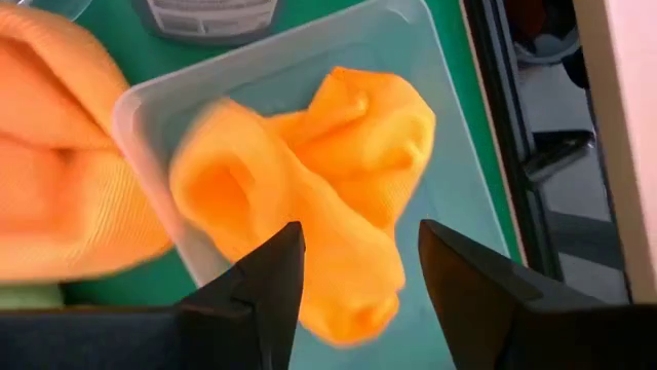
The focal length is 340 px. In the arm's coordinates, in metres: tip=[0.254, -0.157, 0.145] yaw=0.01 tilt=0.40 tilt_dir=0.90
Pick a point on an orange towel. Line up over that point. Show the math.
Orange towel: pixel (319, 195)
Going straight down, the gripper lands at: (316, 215)
Error right in the picture ≈ 0.001 m
Error up in the picture ≈ 0.010 m
Picture right, in the arm's axes = (cos(yaw), sin(yaw)) = (cos(0.01), sin(0.01)) = (1.000, 0.010)
Picture up, in the arm's axes = (-sin(yaw), cos(yaw)) = (-0.010, 1.000)
Move = error right × picture right + error up × picture up = 0.001 × (1.000, 0.010) + 0.010 × (-0.010, 1.000) = (0.001, 0.010) m
Goal = tip + move = (0.254, -0.157) + (0.001, 0.010) = (0.255, -0.147) m
Length of the move = √(0.001² + 0.010²) = 0.010 m
Already lined up (within 0.02 m)? 0.010 < 0.02, so yes
